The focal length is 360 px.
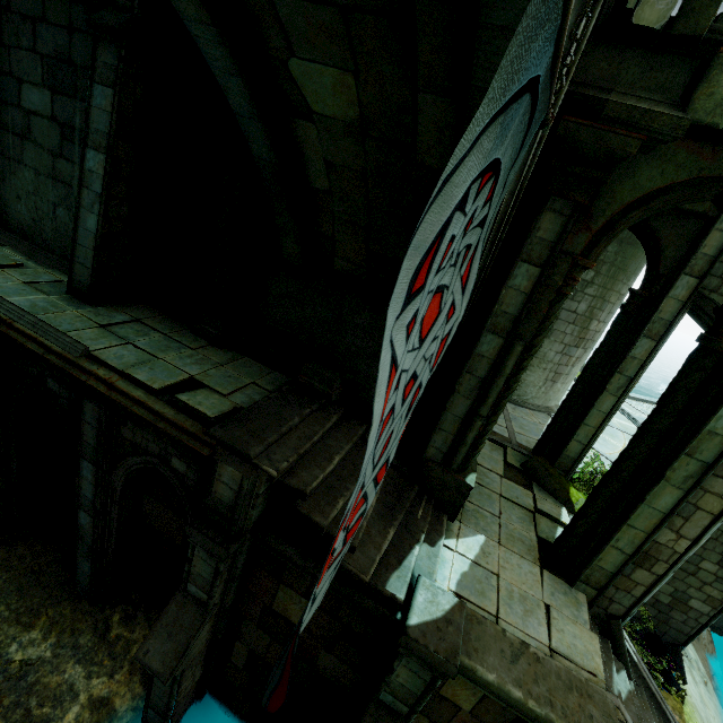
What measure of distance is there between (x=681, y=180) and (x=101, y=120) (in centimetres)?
971

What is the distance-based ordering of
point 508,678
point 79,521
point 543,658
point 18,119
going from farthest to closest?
point 18,119 > point 79,521 > point 543,658 > point 508,678

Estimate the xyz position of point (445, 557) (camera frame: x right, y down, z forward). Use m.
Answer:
(1.46, 3.41, 6.29)

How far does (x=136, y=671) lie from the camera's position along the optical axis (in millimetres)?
7352

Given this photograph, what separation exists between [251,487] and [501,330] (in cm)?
459

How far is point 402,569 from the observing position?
541 cm

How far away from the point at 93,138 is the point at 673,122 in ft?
31.4

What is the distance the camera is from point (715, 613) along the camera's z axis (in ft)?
31.4

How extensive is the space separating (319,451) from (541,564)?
15.9 ft

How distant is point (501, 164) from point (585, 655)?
7017 mm

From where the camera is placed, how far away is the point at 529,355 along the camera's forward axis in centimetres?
604

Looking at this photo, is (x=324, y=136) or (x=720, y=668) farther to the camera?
(x=720, y=668)

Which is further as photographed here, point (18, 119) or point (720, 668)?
point (720, 668)

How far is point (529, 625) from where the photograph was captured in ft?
18.3

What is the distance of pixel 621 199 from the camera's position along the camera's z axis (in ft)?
16.4

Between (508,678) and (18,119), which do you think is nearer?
(508,678)

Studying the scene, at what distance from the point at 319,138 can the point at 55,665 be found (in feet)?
34.2

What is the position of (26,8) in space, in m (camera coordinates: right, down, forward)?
(-7.16, -7.55, 7.73)

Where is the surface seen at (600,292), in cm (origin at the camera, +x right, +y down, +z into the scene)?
(849, -247, 1285)

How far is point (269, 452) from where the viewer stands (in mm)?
5566

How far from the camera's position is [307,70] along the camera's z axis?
13.0 feet

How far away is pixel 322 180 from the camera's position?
18.2 feet

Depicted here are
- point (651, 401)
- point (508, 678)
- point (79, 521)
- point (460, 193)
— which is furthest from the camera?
point (651, 401)
